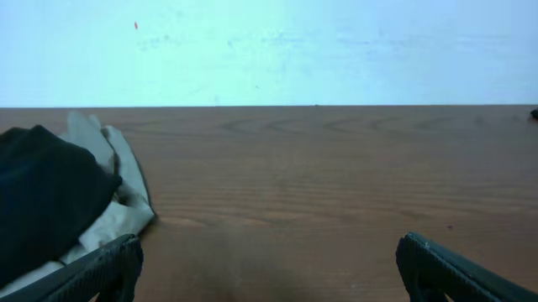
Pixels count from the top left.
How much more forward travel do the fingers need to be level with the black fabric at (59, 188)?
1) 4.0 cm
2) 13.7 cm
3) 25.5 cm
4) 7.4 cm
2)
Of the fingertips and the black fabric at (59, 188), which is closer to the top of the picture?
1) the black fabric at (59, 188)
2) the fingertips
1)
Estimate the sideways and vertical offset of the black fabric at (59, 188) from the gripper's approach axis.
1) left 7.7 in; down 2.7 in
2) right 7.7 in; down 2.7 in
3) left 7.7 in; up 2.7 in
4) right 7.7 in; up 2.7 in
1)
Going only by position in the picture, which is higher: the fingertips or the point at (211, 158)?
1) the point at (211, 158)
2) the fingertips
1)
